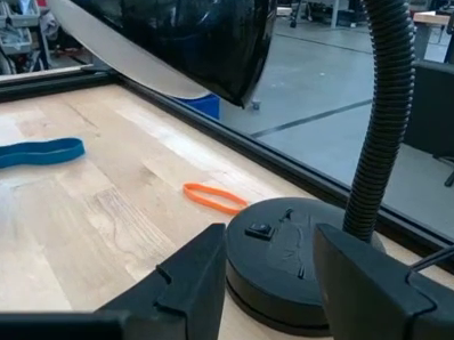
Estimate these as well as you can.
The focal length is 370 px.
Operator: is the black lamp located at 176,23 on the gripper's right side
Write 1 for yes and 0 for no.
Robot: 0
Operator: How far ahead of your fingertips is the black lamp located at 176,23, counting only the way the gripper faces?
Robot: 2.6 in
